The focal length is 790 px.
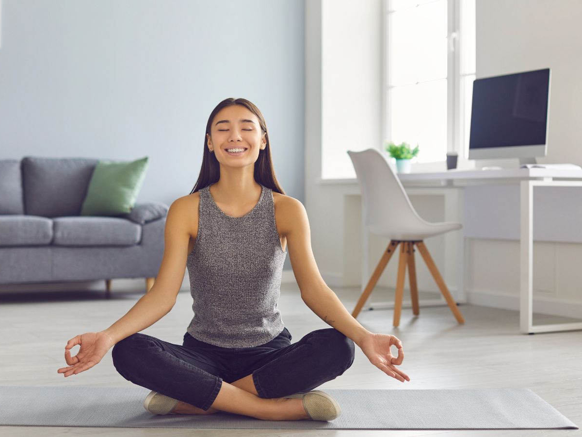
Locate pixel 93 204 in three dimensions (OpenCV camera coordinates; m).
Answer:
(-1.15, -0.08, 4.56)

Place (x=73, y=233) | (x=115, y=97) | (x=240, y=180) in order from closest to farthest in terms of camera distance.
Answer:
(x=240, y=180) < (x=73, y=233) < (x=115, y=97)

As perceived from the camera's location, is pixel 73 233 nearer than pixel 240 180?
No

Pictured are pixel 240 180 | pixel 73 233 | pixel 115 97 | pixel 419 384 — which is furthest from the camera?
pixel 115 97

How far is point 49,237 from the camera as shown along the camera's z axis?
4.19 metres

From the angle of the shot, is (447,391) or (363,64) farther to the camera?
(363,64)

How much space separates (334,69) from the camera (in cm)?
540

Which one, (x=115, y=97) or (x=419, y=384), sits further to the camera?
(x=115, y=97)

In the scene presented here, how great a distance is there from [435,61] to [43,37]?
244 centimetres

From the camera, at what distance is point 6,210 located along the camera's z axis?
4.54 meters

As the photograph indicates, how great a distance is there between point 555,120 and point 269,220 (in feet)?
7.68

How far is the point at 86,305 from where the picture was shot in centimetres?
415

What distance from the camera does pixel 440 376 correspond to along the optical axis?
93.7 inches

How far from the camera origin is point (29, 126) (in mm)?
4829

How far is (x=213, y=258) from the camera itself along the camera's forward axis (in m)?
1.84

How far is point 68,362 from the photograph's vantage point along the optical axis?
152 centimetres

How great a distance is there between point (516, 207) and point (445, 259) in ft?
2.07

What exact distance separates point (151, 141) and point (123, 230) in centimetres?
99

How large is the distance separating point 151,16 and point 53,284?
185 cm

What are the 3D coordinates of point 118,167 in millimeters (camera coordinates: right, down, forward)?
(-1023, -304, 4657)

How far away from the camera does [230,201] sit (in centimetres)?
189

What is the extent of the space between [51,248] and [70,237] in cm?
11

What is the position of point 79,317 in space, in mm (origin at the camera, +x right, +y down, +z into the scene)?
(-990, 462, 3665)
